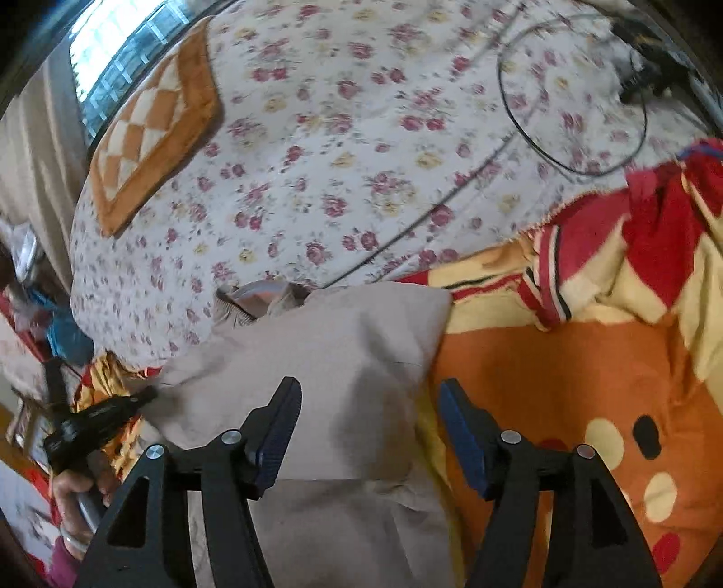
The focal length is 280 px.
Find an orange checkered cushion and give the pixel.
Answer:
(153,130)

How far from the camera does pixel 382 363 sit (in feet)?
0.689

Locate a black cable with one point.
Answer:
(541, 151)

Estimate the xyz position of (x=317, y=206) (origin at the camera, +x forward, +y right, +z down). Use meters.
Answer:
(0.317, -0.060, -0.124)

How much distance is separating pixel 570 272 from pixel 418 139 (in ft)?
0.708

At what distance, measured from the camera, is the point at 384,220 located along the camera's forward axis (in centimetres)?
30.1

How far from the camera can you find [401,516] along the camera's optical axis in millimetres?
139

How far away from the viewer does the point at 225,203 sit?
1.173 feet

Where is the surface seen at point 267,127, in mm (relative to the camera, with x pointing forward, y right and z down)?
(306, -137, -250)

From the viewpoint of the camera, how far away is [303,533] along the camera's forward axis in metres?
0.148

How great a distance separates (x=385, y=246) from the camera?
1.028ft

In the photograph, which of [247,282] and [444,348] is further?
[247,282]

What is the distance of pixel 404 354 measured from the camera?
223 mm

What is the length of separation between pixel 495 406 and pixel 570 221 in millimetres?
191

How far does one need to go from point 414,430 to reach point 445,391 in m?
0.098

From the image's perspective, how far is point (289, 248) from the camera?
0.335 metres

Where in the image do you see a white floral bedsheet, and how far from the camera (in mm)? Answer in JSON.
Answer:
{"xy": [362, 159], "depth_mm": 295}

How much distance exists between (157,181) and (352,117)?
33.7 centimetres

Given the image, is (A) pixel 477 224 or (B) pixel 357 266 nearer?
(A) pixel 477 224

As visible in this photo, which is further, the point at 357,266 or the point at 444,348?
the point at 357,266
